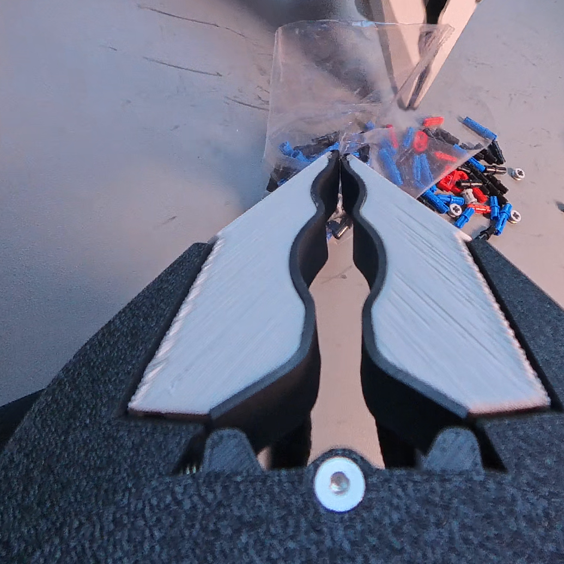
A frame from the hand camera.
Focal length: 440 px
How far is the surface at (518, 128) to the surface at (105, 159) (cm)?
A string stretched from the surface at (518, 128) to the surface at (105, 159) would measure 25.9 cm.
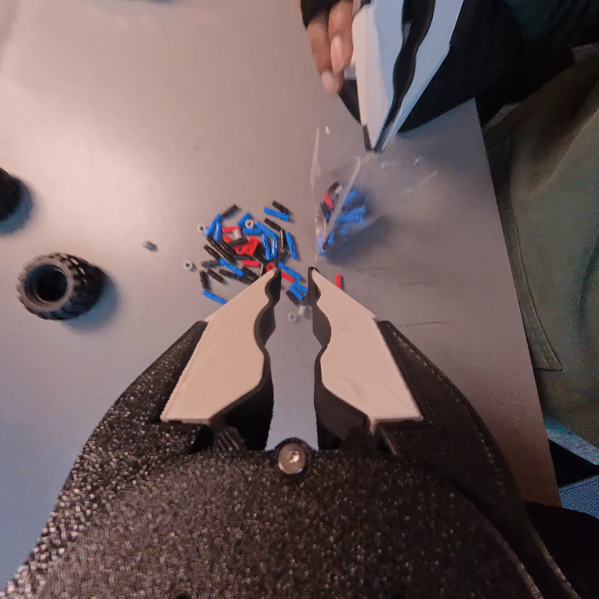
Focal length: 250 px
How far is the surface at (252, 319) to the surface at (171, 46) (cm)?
A string stretched from the surface at (252, 319) to the surface at (171, 46) would measure 30.4 cm.
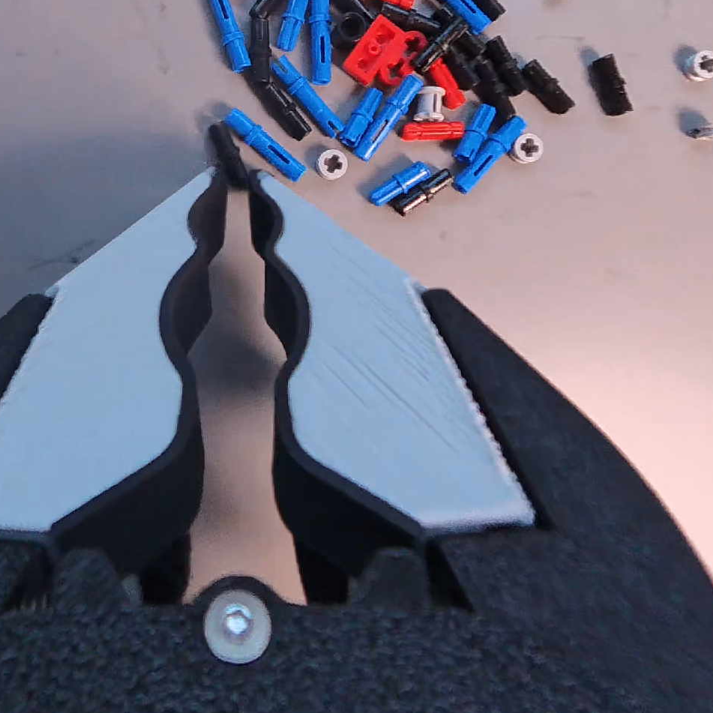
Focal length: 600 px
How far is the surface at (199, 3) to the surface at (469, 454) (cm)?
A string stretched from the surface at (199, 3) to the surface at (469, 454) would measure 12.6 cm.
